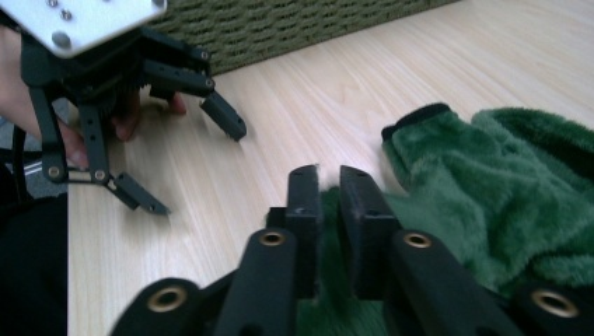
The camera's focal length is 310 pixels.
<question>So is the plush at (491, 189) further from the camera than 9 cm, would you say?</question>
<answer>Yes.</answer>
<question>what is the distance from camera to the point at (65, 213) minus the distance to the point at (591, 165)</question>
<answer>12.3 cm.</answer>
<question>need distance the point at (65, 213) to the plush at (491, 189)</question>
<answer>37.3 cm.</answer>
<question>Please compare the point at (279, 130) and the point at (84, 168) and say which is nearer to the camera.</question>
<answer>The point at (84, 168).</answer>
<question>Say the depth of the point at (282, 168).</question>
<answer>23.5 cm.</answer>
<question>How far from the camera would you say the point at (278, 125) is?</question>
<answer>26.3 cm.</answer>
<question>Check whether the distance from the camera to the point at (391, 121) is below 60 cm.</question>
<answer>Yes.</answer>
